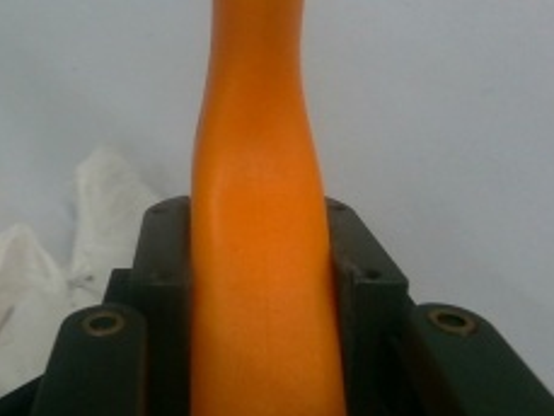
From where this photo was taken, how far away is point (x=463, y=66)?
21.2 centimeters, roughly.
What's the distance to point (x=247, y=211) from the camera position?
About 8.8 centimeters from the camera.
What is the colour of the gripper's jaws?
Very dark, nearly black.
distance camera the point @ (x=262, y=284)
It's about 8.2 centimeters away.
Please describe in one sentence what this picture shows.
A smooth orange object, narrower towards the top, is positioned between two dark gripper jaws against a pale background, with crumpled white material at the left.
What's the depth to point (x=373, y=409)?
Estimated at 8.2 centimeters.
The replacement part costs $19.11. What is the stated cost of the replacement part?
$19.11
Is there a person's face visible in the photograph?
No, there is not.
